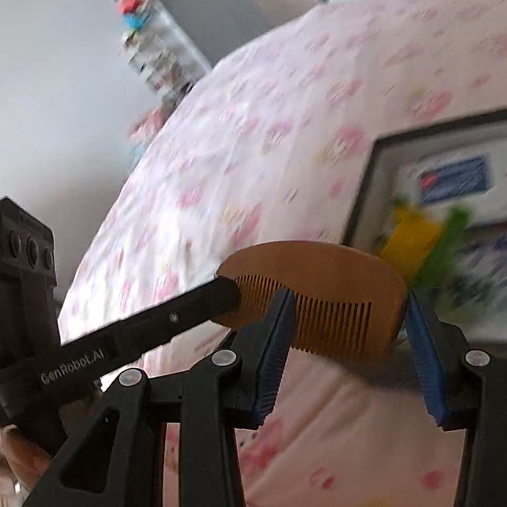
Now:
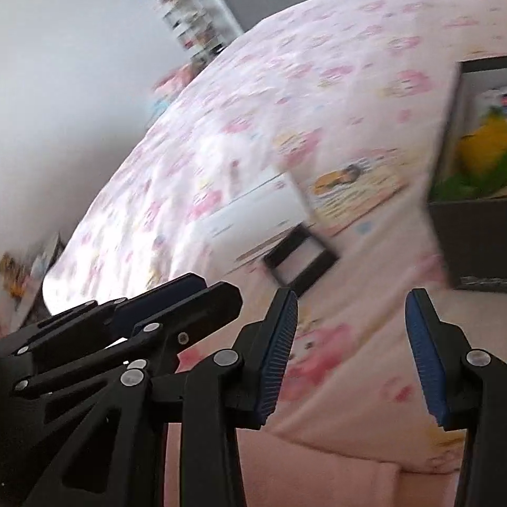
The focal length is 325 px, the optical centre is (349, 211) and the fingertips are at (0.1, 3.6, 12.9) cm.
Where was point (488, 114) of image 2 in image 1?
[399, 206]
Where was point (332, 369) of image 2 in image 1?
[273, 457]
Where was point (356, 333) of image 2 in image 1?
[287, 431]
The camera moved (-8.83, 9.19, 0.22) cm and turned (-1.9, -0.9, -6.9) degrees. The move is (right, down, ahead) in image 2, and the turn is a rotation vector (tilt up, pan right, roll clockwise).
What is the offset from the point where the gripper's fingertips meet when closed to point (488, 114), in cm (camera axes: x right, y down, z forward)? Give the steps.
In image 1: (399, 206)
Lens distortion: too large to triangulate
Depth ≈ 30.2 cm
Right of the camera ≈ 14.4 cm
Down from the camera ≈ -10.0 cm
From the fingertips = (right, down, depth) - fingertips = (14.4, -10.0, 30.2) - (0.1, 3.6, 12.9) = (14.3, -13.6, 17.3) cm
Between the fingers? no
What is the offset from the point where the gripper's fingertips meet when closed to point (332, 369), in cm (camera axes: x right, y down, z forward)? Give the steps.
In image 1: (273, 457)
Lens distortion: too large to triangulate
Depth ≈ 26.5 cm
Right of the camera ≈ -1.5 cm
Down from the camera ≈ 14.1 cm
From the fingertips = (right, down, depth) - fingertips = (-1.5, 14.1, 26.5) - (0.1, 3.6, 12.9) = (-1.6, 10.5, 13.6) cm
Between the fingers? no
